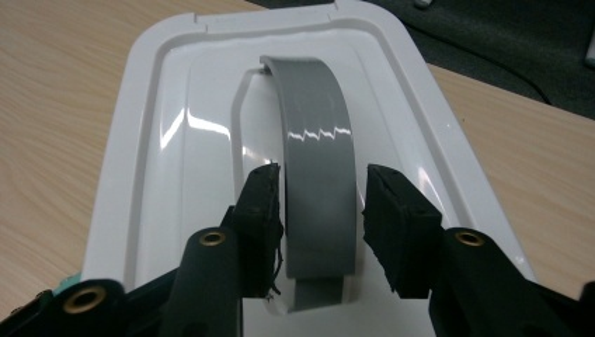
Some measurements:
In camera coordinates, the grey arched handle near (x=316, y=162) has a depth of 11 cm.
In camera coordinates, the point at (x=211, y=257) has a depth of 6 cm.
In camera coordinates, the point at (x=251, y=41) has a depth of 25 cm.
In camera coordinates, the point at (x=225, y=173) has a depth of 19 cm.
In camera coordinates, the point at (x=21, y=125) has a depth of 32 cm.
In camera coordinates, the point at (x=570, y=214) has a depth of 26 cm.
